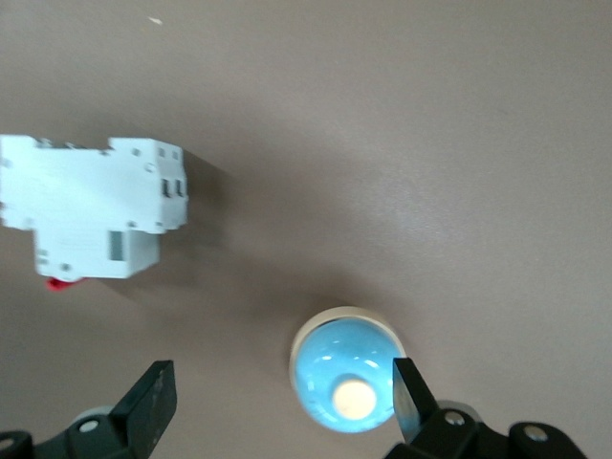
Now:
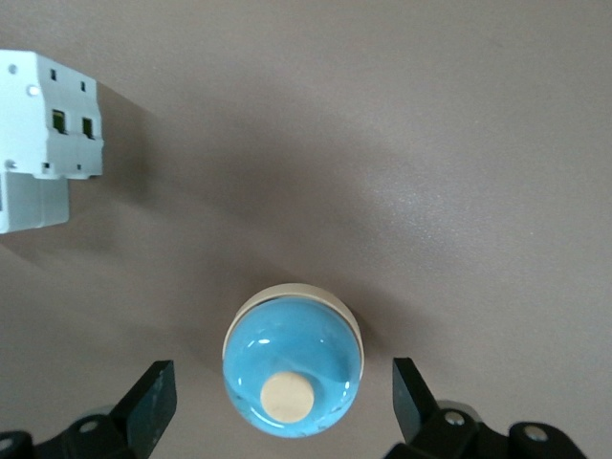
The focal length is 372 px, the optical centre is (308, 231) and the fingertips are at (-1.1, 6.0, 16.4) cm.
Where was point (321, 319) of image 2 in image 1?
[370, 335]
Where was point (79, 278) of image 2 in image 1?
[168, 309]
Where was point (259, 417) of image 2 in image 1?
[329, 416]
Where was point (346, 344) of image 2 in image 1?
[393, 353]
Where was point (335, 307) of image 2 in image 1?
[378, 323]
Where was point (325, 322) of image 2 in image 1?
[373, 337]
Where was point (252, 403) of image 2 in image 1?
[324, 405]
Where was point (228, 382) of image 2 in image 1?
[300, 391]
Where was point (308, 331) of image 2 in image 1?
[361, 345]
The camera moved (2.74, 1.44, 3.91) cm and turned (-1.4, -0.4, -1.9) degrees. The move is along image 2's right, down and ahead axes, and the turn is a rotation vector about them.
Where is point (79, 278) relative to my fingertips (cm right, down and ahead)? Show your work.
In image 1: (168, 309)
Lens distortion: small
Corrected for the turn = (168, 309) rotated by (1.4, 0.4, 1.9) degrees = (169, 295)
Disparity in x = 169 - 79 = 90 px
Pixels from centre = 169 - 308 = -139 px
Depth = (focal length · move right - pixels from centre · move ahead) / disparity = (372 · 2.74 - (-139) · 3.91) / 90 = (1019.28 - (-543.49)) / 90 = 1562.77 / 90 = 17.4 cm
Right of the camera ≈ -10.9 cm
Down from the camera ≈ 2.2 cm
Offset = (right, down, depth) - fingertips = (-10.9, 2.2, 17.4) - (-1.1, 6.0, 16.4) = (-9.8, -3.8, 1.0) cm
Between the fingers? no
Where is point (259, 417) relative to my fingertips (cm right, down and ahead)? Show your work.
In image 1: (329, 416)
Lens distortion: small
Corrected for the turn = (329, 416) rotated by (1.4, 0.4, 1.9) degrees = (325, 405)
Disparity in x = 325 - 259 = 66 px
Pixels from centre = 325 - 308 = 17 px
Depth = (focal length · move right - pixels from centre · move ahead) / disparity = (372 · 2.74 - 17 · 3.91) / 66 = (1019.28 - 66.47) / 66 = 952.81 / 66 = 14.4 cm
Right of the camera = (x - centre x) · depth / focal length = (259 - 308) · 14.4 / 372 = -1.9 cm
Down from the camera = (y - centre y) · depth / focal length = (417 - 231) · 14.4 / 372 = 7.2 cm
Offset = (right, down, depth) - fingertips = (-1.9, 7.2, 14.4) - (-1.1, 6.0, 16.4) = (-0.8, 1.2, -2.0) cm
Between the fingers? maybe
